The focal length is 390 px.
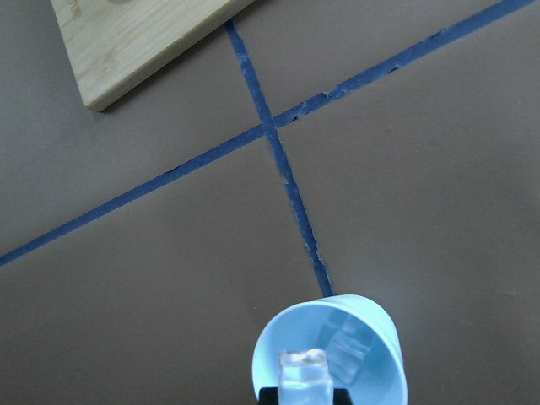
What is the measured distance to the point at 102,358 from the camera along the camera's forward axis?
35.6 cm

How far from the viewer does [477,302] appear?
0.787 ft

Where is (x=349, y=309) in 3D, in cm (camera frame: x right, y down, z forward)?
(3.8, 5.3, 19.0)

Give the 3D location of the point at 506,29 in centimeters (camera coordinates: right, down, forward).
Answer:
(14.6, -10.6, 24.0)

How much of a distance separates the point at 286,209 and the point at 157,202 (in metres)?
0.120

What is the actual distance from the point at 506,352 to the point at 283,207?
16.9 centimetres

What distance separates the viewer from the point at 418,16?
0.856 feet

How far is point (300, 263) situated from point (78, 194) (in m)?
0.232

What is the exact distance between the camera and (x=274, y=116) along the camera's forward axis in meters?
0.298

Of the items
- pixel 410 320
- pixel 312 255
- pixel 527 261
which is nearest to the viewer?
pixel 527 261

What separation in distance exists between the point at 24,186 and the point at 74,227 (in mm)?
85

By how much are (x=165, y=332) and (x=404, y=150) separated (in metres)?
0.240

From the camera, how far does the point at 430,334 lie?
24.9 cm

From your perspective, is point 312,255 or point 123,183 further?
point 123,183

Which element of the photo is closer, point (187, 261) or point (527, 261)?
point (527, 261)

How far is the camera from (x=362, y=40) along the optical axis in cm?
27.5

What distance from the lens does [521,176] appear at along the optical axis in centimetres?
23.4

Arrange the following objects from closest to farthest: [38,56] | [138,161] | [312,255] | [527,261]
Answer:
1. [527,261]
2. [312,255]
3. [138,161]
4. [38,56]

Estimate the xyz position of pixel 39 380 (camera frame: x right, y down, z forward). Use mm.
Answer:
(-231, 178, 387)

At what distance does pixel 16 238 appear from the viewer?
16.10 inches

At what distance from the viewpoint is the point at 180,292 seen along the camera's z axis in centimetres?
32.6

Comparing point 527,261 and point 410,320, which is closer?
point 527,261

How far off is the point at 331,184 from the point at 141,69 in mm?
193
